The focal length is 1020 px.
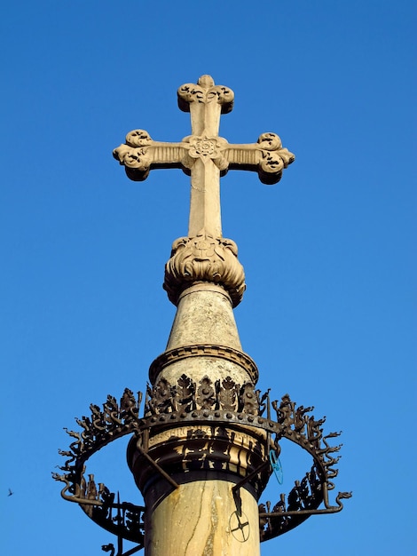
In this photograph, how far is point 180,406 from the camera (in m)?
10.1

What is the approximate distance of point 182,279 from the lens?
12.1 meters

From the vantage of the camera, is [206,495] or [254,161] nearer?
[206,495]

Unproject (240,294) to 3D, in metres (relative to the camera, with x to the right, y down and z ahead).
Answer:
(0.40, 0.20, 12.40)

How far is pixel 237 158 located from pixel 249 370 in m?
3.72

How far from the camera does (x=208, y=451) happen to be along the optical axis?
10.3 metres

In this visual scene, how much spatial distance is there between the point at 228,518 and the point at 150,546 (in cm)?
82

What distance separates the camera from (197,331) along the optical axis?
1141 centimetres

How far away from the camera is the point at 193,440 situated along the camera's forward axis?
10.3m

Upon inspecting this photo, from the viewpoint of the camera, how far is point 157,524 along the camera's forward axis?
10.1 m

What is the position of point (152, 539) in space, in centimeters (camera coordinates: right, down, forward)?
(-56, 259, 1006)

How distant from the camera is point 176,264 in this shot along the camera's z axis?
39.7 feet

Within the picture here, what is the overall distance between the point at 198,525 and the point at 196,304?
2.82m

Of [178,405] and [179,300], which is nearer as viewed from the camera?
[178,405]

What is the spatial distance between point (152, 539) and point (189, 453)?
3.03 feet

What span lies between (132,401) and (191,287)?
231 cm

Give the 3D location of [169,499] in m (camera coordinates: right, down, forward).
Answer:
(-0.40, 2.22, 10.21)

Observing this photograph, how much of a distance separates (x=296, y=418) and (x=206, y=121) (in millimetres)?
5461

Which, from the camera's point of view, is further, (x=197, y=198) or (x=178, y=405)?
(x=197, y=198)

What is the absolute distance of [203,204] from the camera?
12922 millimetres

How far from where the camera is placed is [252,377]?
450 inches
